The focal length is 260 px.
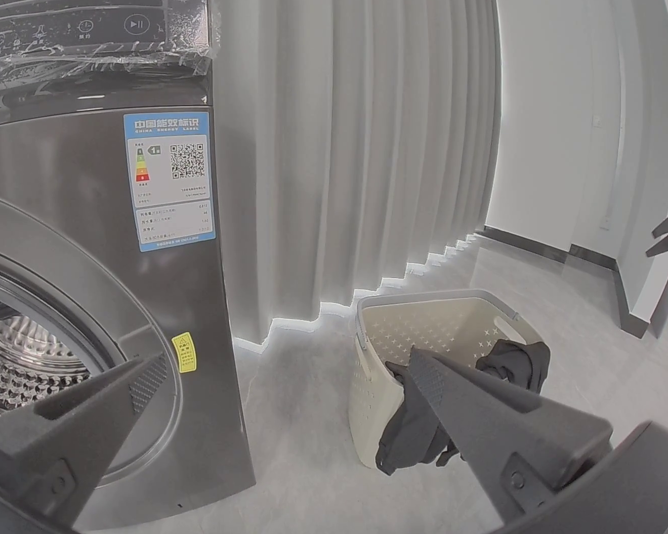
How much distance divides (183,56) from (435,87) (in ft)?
4.407

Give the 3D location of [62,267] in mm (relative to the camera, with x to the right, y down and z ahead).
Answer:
(-214, 10, 142)

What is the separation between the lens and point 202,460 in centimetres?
34.0

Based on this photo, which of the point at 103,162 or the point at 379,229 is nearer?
the point at 103,162

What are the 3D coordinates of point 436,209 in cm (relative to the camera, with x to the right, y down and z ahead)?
(56.8, -29.9, 139.5)

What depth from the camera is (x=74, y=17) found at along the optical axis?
6.8 centimetres

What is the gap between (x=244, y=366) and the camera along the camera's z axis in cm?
82.0

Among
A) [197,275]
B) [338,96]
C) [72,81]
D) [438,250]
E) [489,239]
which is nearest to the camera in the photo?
[72,81]

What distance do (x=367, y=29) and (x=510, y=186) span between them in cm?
178.6

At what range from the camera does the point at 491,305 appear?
64.7 cm

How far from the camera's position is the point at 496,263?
1706mm

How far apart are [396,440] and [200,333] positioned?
1.119 feet

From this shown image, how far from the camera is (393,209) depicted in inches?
47.44

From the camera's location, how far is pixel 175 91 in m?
0.143

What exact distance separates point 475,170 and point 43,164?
2042 millimetres

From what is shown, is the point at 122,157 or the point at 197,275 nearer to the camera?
the point at 122,157

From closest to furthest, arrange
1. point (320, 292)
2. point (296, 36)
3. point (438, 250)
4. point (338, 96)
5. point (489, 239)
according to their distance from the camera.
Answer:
1. point (296, 36)
2. point (338, 96)
3. point (320, 292)
4. point (438, 250)
5. point (489, 239)

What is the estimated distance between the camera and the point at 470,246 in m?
1.965

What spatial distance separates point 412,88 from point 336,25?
452 mm

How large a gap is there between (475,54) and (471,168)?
725 millimetres

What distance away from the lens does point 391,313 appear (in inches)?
25.31

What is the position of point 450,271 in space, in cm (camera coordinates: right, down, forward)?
(69.8, 3.9, 156.4)

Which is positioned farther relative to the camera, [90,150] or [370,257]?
[370,257]
